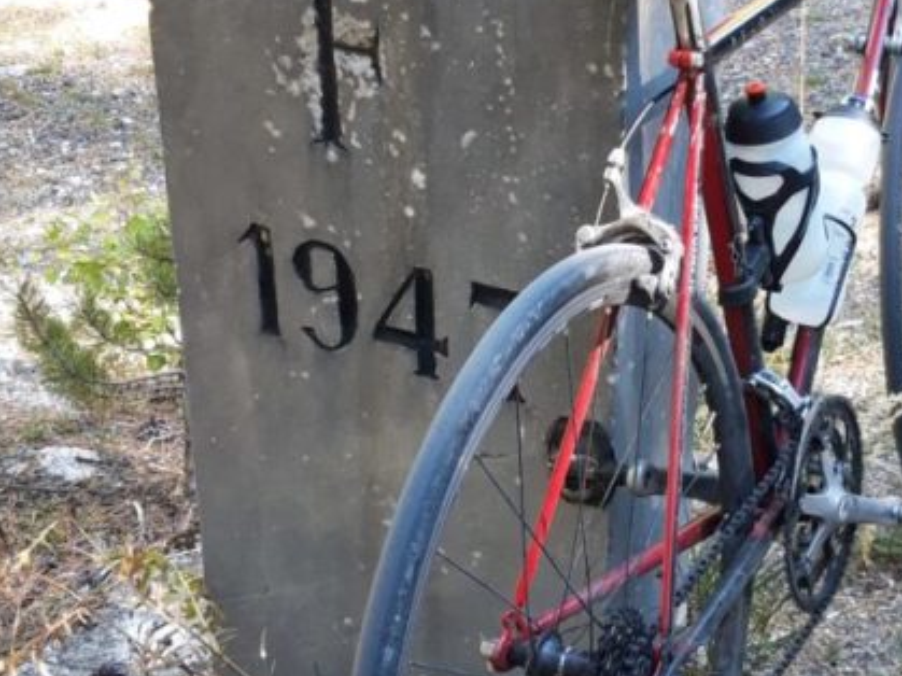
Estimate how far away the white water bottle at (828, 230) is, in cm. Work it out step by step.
Edges: (853, 108), (801, 325)
Actual span ≈ 38.0 cm
Apparent span = sqrt((853 - 801)^2 + (325 - 108)^2) = 223 px
Focal length ≈ 1520 px
Distance = focal length * actual span / apparent span = 1520 * 38.0 / 223 = 259.0 cm
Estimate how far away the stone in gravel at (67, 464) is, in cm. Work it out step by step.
Edges: (35, 457), (98, 466)
Actual span ≈ 16.3 cm
Apparent span = sqrt((98 - 35)^2 + (466 - 457)^2) = 64 px
Distance = focal length * actual span / apparent span = 1520 * 16.3 / 64 = 387.1 cm
